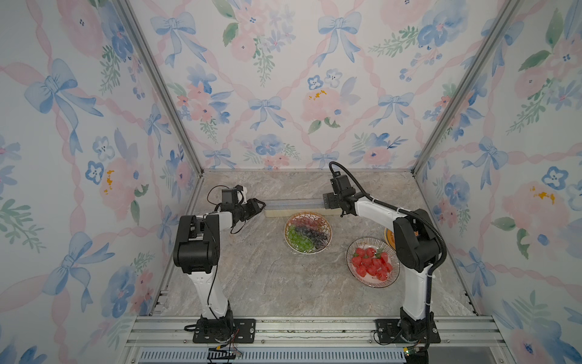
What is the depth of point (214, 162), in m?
1.238
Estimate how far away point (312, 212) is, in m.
1.009
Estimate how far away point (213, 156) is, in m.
1.199
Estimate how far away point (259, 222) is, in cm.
103.2
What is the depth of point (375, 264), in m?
0.867
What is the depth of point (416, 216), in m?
0.542
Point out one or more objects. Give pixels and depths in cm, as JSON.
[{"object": "plate of red strawberries", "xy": [373, 262], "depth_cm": 87.1}]
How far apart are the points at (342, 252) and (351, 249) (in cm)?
4.4
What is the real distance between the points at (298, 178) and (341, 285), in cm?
57.8
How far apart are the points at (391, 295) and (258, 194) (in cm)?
72.0
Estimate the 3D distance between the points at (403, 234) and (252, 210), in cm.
58.0
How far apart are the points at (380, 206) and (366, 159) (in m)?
0.622
